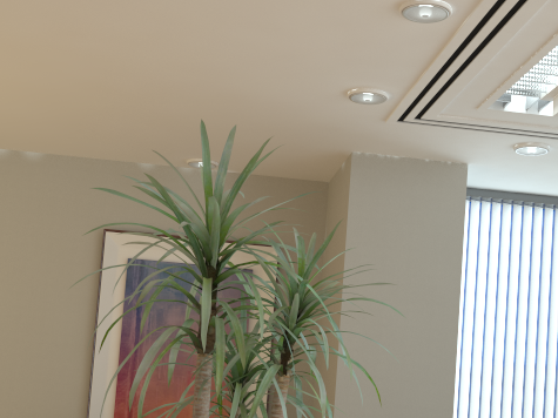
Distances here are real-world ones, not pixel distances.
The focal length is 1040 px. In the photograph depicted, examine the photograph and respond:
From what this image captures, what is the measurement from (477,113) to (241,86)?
1.34 meters

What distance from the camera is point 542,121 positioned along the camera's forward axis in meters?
5.99

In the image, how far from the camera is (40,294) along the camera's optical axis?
7.45 metres

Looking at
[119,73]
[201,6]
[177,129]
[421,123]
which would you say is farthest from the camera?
[177,129]

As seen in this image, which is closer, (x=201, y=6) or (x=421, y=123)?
(x=201, y=6)

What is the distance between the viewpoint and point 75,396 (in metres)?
7.34

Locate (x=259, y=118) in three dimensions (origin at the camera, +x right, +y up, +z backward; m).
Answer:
(-0.12, 0.54, -6.35)

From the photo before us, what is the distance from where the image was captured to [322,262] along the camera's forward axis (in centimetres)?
774

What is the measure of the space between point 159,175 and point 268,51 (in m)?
2.69

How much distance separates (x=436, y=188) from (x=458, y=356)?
1.38 metres

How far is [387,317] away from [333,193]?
1216 mm

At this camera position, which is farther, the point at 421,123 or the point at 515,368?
the point at 515,368

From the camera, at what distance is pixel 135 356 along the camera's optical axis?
740 cm

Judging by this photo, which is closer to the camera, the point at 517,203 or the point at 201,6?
the point at 201,6

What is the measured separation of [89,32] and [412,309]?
2869mm

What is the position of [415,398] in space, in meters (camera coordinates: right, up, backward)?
(0.89, -1.24, -6.68)

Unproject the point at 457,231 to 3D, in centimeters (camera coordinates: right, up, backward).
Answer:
(119, -16, -693)

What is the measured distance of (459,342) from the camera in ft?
24.9

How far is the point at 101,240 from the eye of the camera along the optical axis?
757cm

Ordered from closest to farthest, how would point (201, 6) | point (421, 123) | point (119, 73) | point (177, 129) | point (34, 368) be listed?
point (201, 6)
point (119, 73)
point (421, 123)
point (177, 129)
point (34, 368)

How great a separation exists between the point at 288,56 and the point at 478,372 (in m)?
3.32

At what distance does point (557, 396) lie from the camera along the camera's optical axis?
7.57m

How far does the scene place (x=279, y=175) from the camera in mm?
7773
